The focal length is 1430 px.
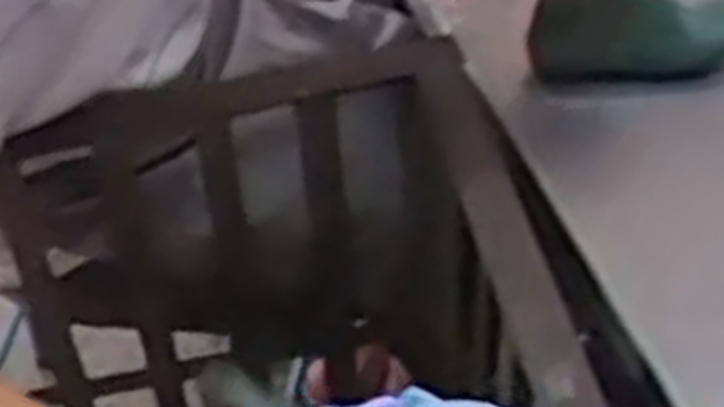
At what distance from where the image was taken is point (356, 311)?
1.269 meters

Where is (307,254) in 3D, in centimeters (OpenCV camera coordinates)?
(-4.6, 4.3, 119.2)

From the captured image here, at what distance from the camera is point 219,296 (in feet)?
4.027

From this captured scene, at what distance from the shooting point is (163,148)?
109.5 centimetres

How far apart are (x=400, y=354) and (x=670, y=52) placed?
0.389 meters

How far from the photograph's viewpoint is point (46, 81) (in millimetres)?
971

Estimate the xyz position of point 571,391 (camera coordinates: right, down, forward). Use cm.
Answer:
(12.0, 10.9, 83.1)

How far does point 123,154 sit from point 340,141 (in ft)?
0.549

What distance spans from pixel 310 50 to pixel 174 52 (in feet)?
0.746

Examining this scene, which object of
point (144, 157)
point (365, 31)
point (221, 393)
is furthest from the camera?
point (365, 31)

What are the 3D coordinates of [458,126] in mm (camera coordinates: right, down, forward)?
(73, -58, 1110)

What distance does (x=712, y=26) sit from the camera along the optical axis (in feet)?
3.664

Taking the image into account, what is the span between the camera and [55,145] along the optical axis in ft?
3.477

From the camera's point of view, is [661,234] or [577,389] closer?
[577,389]

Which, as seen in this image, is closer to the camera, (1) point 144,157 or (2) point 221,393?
(2) point 221,393

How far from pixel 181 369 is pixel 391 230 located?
0.238 meters

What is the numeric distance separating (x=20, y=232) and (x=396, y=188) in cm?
30.6

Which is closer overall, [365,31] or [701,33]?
[701,33]

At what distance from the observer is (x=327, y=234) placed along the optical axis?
117.7cm

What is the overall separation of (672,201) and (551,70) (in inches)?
5.60

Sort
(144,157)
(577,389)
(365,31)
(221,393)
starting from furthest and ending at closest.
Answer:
(365,31) > (144,157) > (221,393) > (577,389)

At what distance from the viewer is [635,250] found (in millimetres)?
1151

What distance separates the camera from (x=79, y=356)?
1247 mm
